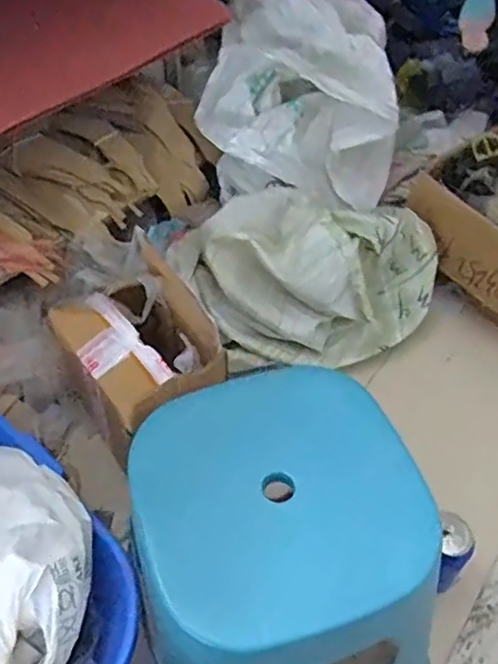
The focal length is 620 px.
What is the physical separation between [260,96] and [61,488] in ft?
2.98

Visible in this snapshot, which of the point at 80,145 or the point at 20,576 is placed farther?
the point at 80,145

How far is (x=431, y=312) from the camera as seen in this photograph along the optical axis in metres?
1.10

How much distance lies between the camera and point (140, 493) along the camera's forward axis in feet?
1.83

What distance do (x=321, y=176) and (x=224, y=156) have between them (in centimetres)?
19.7

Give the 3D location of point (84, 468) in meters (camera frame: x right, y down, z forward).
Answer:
(-0.242, 0.201, 0.910)

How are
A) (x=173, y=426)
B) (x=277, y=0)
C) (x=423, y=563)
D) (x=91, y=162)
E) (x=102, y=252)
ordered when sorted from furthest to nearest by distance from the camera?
(x=277, y=0), (x=91, y=162), (x=102, y=252), (x=173, y=426), (x=423, y=563)

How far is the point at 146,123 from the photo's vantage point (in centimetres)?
120.1

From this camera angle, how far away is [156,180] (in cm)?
116.6

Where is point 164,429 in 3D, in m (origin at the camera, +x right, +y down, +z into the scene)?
(-0.080, 0.092, 0.586)

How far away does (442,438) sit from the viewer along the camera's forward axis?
37.05 inches

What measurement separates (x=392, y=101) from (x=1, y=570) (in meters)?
1.10

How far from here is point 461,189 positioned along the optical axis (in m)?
1.08

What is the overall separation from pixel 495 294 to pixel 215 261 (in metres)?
0.46

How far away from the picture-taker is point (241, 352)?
3.186 feet

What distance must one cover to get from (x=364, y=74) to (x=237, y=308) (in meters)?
0.65

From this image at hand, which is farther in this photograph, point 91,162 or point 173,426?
point 91,162

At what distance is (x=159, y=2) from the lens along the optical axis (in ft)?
3.84

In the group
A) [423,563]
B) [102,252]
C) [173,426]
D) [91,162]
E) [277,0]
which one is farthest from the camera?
[277,0]

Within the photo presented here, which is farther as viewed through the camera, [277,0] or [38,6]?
[277,0]

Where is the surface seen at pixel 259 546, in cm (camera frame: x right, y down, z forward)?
(0.9, 18.6, 53.7)

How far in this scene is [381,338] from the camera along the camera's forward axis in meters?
1.04

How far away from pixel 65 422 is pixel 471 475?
60.4 centimetres
